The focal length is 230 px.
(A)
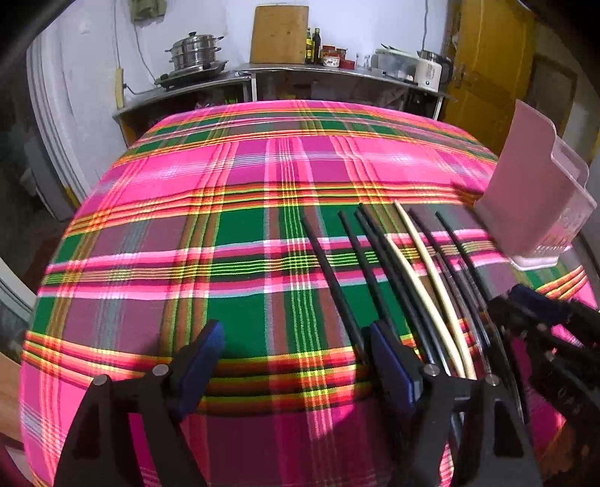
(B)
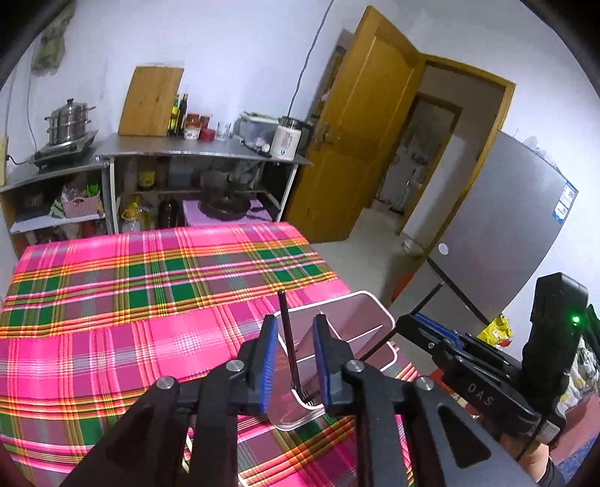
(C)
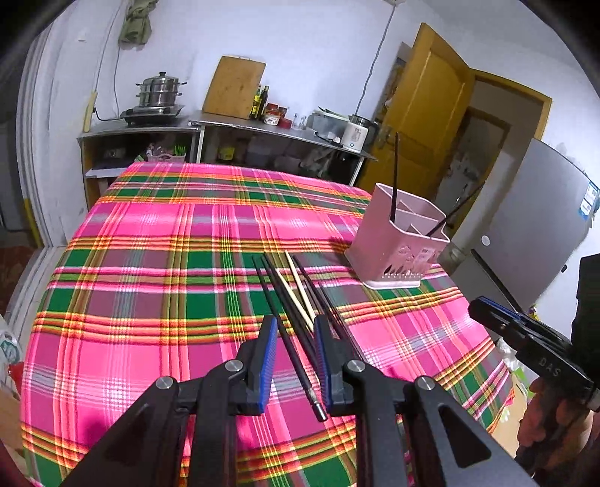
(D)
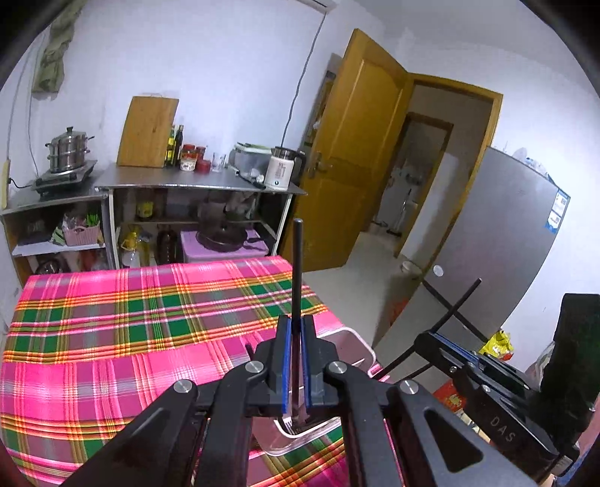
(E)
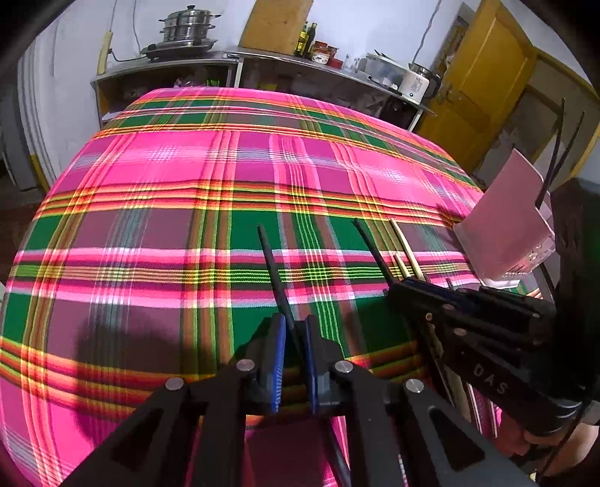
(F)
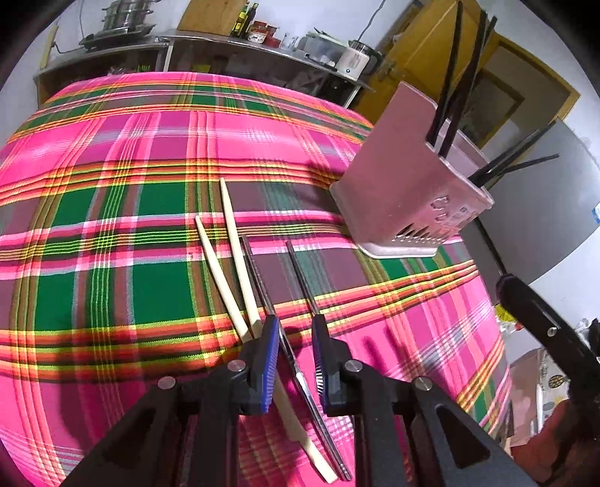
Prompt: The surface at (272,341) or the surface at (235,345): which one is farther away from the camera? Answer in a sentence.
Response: Looking at the surface at (272,341) and the surface at (235,345), the one further back is the surface at (235,345).

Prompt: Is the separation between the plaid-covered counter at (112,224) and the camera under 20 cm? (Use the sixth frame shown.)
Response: yes

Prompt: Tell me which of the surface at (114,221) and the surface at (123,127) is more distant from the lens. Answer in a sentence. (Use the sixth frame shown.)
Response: Checking the surface at (114,221) against the surface at (123,127), the farther from the camera turns out to be the surface at (123,127).

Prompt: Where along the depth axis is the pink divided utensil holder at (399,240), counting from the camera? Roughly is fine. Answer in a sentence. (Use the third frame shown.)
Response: The image puts the pink divided utensil holder at (399,240) at a depth of 30 cm.

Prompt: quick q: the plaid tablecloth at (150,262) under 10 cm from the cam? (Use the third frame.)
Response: no

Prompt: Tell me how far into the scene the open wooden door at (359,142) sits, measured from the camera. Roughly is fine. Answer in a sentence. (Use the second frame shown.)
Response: The open wooden door at (359,142) has a depth from the camera of 149 cm.

